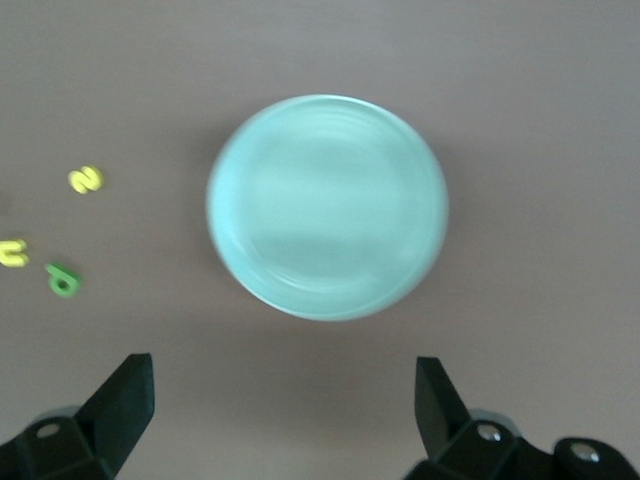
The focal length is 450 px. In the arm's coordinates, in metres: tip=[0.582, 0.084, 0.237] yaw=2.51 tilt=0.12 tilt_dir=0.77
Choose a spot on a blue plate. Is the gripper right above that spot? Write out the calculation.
Blue plate: pixel (328, 202)
Going straight down, the gripper lands at: (309, 207)
Gap right in the picture ≈ 0.016 m
Gap up in the picture ≈ 0.005 m
Picture right, in the arm's axes = (cos(yaw), sin(yaw)) = (cos(2.51), sin(2.51)) = (-0.807, 0.590)
Picture up, in the arm's axes = (-sin(yaw), cos(yaw)) = (-0.590, -0.807)
Move = gap right × picture right + gap up × picture up = 0.016 × (-0.807, 0.590) + 0.005 × (-0.590, -0.807) = (-0.016, 0.005) m
New position = tip + move = (0.582, 0.084) + (-0.016, 0.005) = (0.566, 0.089) m
Length of the move = √((-0.016)² + 0.005²) = 0.017 m
Lined up (within 0.02 m)? 0.017 < 0.02, so yes
